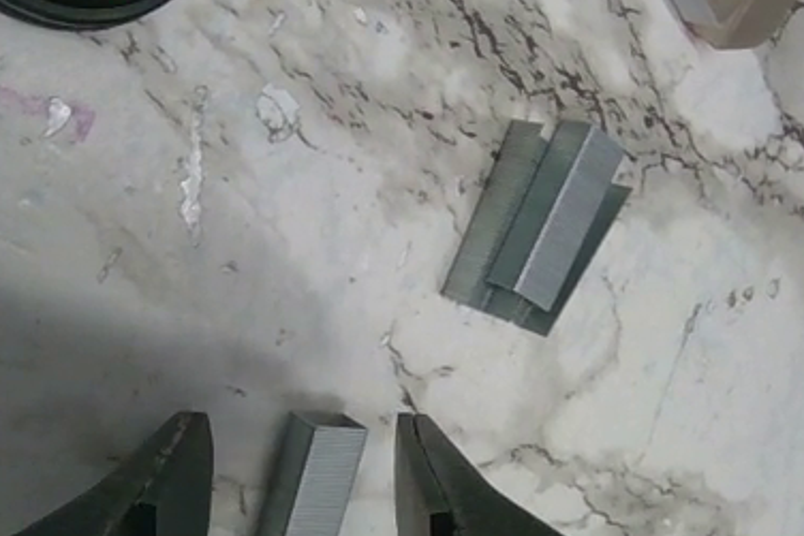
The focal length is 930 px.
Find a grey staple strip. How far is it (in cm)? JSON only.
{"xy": [321, 438], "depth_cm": 16.1}
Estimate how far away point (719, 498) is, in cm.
26.4
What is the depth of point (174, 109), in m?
0.136
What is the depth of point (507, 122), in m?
0.175
